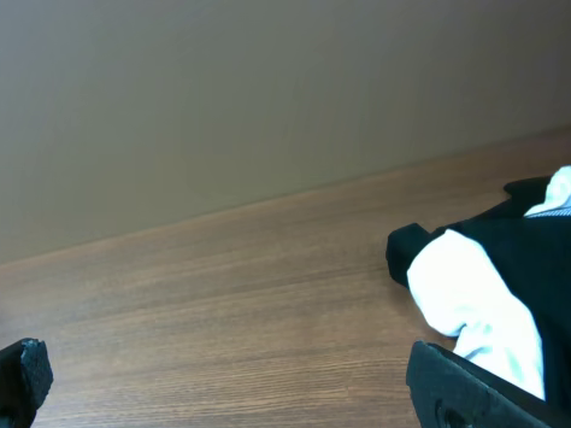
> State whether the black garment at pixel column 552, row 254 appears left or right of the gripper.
Right.
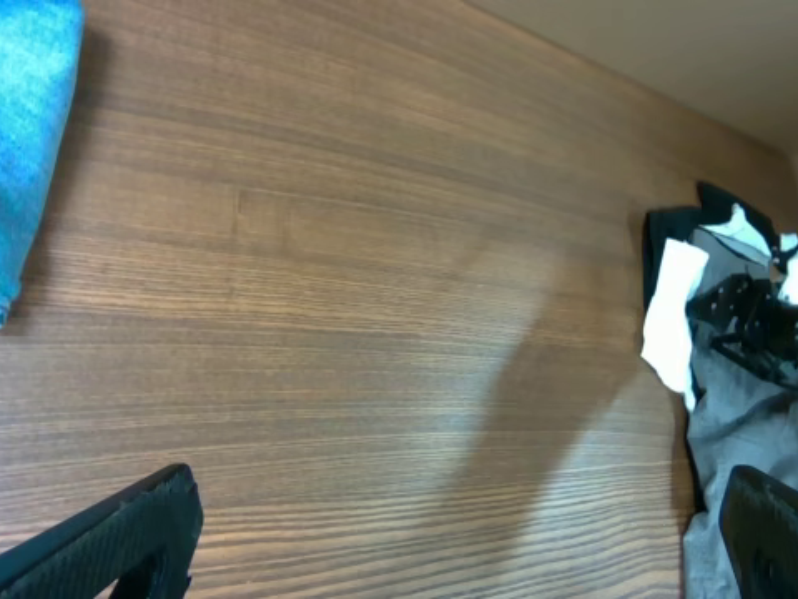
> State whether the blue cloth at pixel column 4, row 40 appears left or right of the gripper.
Left.
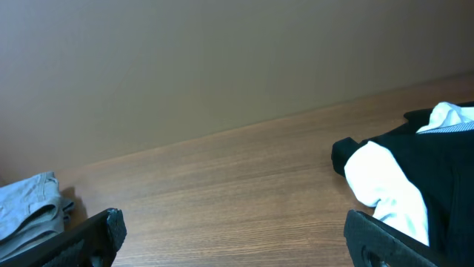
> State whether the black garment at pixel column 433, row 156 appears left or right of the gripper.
Right.
